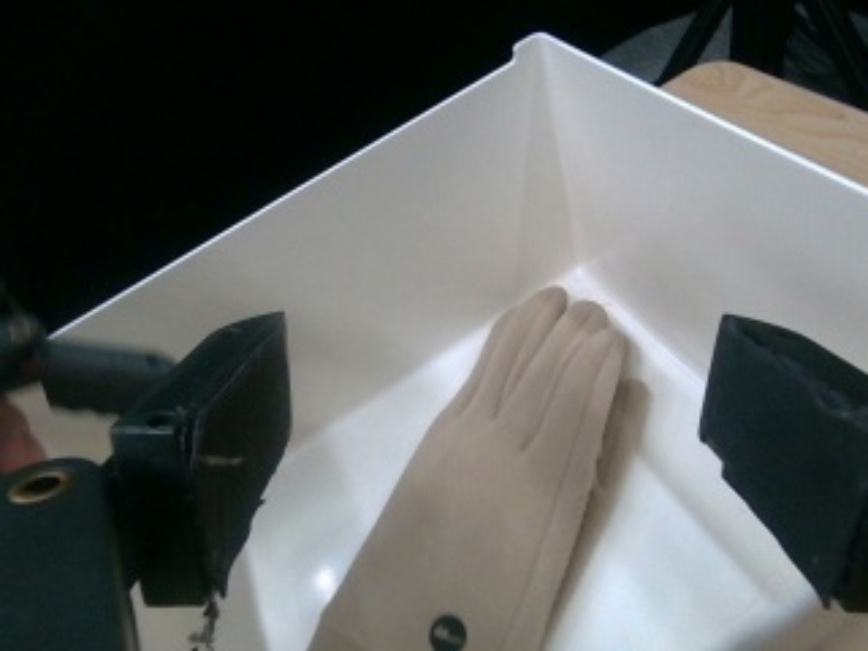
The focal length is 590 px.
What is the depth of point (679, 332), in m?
0.28
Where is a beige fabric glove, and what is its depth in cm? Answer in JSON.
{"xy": [448, 587], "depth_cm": 24.1}
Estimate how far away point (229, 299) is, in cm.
25.8
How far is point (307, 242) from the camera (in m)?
0.26
